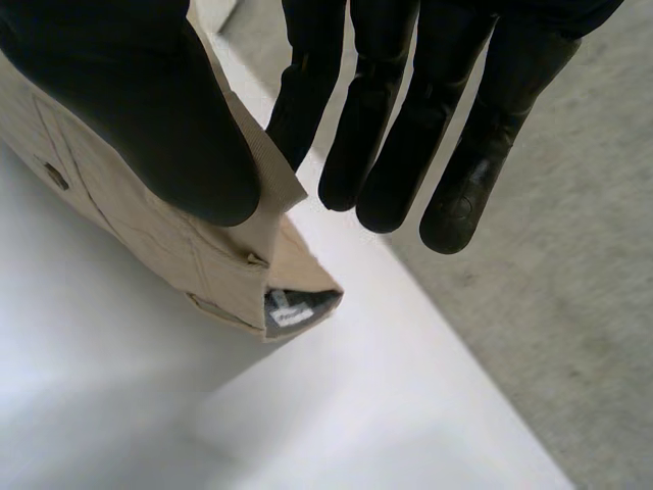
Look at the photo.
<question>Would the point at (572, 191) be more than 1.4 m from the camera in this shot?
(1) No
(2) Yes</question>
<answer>(1) No</answer>
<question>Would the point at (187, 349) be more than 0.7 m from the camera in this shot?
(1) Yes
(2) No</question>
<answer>(2) No</answer>
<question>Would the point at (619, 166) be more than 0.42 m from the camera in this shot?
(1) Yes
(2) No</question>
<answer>(1) Yes</answer>
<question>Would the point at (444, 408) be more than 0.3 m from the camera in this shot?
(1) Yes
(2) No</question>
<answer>(1) Yes</answer>
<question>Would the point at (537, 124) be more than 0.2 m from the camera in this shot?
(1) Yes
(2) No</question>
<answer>(1) Yes</answer>
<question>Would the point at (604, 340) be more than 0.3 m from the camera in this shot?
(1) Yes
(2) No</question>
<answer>(1) Yes</answer>
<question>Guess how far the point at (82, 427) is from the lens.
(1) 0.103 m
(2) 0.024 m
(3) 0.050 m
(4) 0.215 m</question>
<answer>(4) 0.215 m</answer>
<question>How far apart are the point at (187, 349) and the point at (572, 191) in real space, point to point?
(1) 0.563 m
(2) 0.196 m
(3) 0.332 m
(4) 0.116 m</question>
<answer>(1) 0.563 m</answer>
